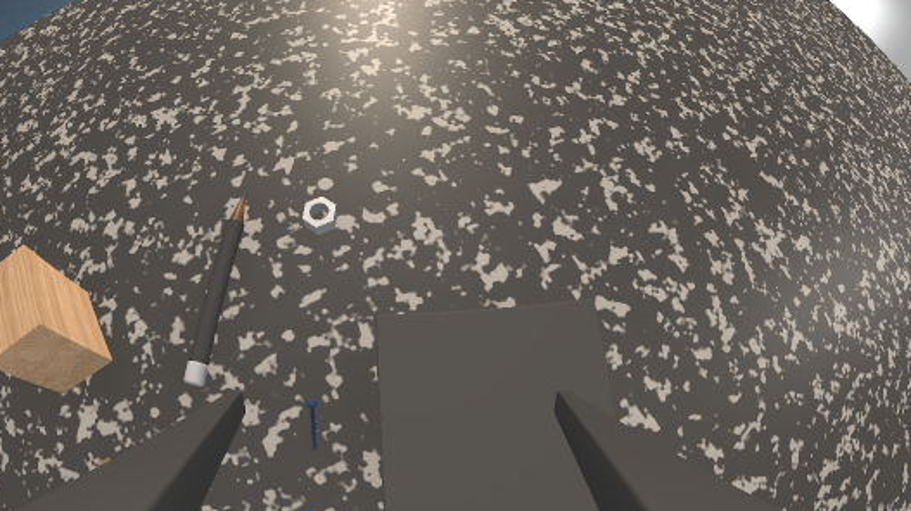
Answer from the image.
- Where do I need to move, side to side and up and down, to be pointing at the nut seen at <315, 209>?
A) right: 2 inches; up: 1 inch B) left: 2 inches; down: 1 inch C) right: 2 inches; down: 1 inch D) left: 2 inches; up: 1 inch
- D
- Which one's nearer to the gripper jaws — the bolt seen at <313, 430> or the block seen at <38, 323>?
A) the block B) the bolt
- B
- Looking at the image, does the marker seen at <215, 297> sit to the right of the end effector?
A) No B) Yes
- A
